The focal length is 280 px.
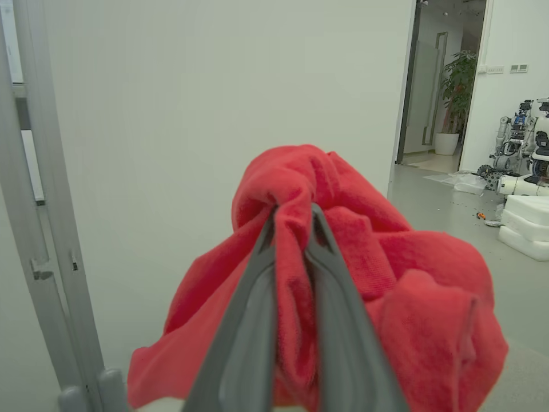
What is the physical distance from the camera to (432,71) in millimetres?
3862

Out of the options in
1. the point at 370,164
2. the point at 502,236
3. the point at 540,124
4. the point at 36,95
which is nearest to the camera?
the point at 36,95

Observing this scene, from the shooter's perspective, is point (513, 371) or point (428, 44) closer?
point (513, 371)

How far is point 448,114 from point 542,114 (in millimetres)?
2267

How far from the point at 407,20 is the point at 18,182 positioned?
39.53 inches

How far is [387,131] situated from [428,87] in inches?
152.68

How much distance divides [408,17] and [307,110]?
1.552 feet

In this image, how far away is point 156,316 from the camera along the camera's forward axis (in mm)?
585

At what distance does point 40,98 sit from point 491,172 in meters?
3.634

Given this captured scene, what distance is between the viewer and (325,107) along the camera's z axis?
0.716 meters

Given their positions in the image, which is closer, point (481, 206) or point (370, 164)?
point (370, 164)

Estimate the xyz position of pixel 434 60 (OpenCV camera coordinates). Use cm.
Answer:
(230.4, -210.2, 381.2)

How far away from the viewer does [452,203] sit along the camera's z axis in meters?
2.394

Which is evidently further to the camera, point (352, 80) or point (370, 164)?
point (370, 164)

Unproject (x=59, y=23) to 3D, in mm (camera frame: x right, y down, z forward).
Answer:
(-295, -250, 372)

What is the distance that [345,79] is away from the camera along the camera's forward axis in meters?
0.731

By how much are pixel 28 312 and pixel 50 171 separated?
0.229 m

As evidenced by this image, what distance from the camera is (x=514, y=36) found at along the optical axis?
265.6 centimetres

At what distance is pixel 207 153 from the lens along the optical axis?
1.821ft

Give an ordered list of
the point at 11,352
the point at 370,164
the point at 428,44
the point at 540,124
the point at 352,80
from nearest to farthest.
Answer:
the point at 11,352 < the point at 352,80 < the point at 370,164 < the point at 540,124 < the point at 428,44

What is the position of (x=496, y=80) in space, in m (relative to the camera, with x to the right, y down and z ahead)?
(2.471, -1.391, 2.887)

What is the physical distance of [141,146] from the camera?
48.1cm

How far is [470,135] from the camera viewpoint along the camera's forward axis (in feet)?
10.537
